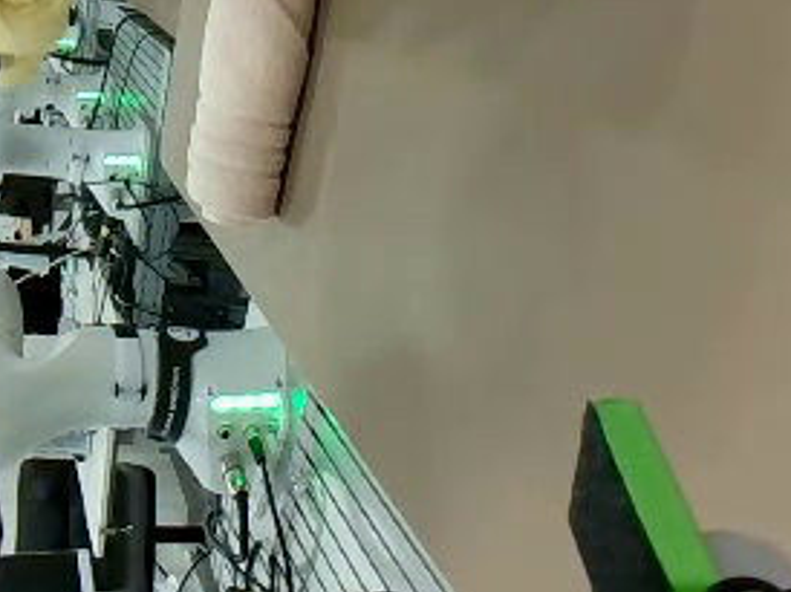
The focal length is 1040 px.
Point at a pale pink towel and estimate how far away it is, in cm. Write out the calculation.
Location: (255, 38)
Edge pixels: (201, 71), (301, 86)
Apparent size = sqrt((301 - 201)**2 + (86 - 71)**2) = 101 px
Real size ~ 7.3 cm
Depth = focal length * real size / apparent size = 1040 * 7.3 / 101 = 75.2 cm
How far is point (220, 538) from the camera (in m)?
1.345
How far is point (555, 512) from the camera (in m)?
0.398
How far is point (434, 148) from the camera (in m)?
0.547
